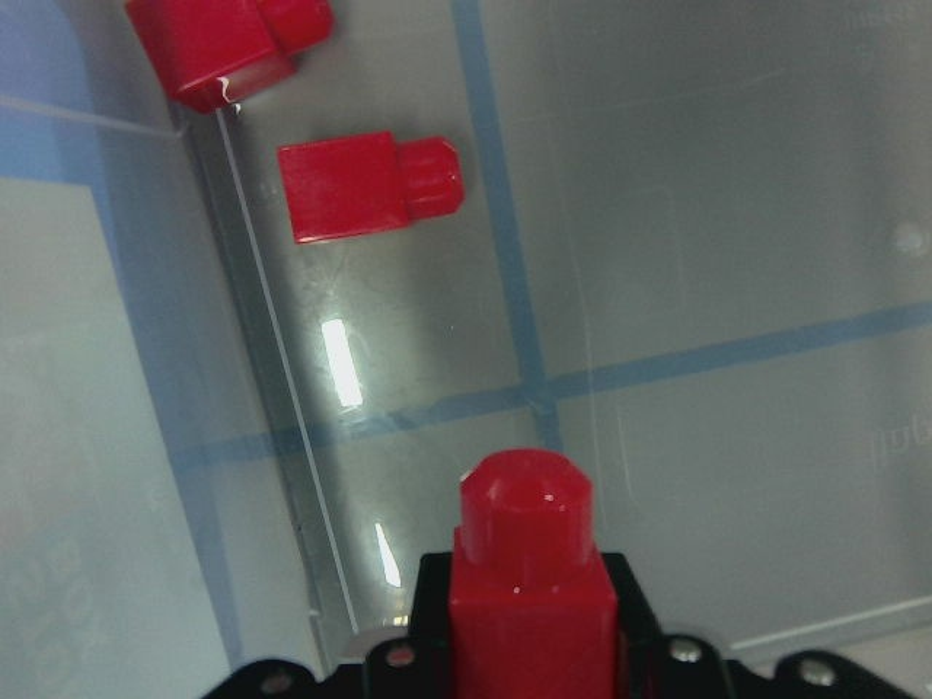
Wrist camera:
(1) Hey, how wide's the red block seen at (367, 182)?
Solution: That'd be about 3.1 cm.
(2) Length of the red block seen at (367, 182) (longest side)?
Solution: That's around 5.8 cm.
